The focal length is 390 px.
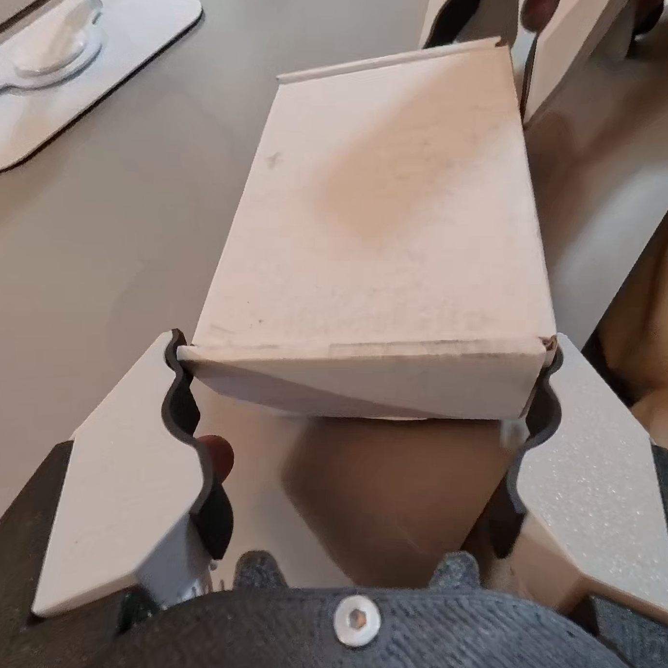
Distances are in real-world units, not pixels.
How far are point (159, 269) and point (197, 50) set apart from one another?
213 mm

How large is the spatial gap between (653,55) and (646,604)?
0.300m

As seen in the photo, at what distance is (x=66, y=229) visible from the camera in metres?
0.264

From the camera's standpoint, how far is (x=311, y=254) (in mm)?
130

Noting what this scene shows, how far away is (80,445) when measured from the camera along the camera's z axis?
8.4cm

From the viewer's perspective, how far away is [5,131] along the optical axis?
0.327 meters

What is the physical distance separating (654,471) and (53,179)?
361 mm

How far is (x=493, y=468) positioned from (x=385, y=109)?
0.488 ft

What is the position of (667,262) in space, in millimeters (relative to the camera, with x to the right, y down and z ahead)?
(226, -47, 249)

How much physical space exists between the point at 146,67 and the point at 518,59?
11.07 inches

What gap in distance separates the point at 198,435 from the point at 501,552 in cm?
14.0

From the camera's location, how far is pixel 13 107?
341 mm

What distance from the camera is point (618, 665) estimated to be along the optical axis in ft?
0.136

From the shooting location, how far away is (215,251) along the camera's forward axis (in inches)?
8.96

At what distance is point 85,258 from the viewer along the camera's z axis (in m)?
0.247

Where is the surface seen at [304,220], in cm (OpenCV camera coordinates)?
(-0.9, -3.8, 13.9)

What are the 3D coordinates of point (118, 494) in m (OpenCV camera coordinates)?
(-0.038, 0.029, 0.072)

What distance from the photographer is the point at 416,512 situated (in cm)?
14.2
